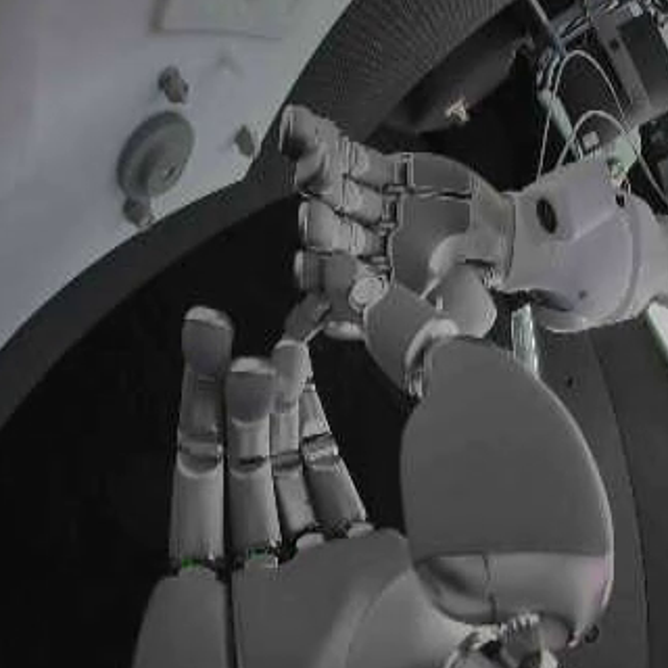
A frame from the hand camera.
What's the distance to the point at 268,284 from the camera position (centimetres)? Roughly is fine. Approximately 83 centimetres.
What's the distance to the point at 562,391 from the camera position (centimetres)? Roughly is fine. Approximately 155 centimetres.
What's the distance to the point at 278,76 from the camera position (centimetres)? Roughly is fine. Approximately 22 centimetres.
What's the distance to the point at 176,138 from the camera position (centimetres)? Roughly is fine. Approximately 16 centimetres.
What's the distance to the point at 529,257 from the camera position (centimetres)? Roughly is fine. Approximately 18 centimetres.
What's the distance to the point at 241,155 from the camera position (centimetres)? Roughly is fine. Approximately 28 centimetres.
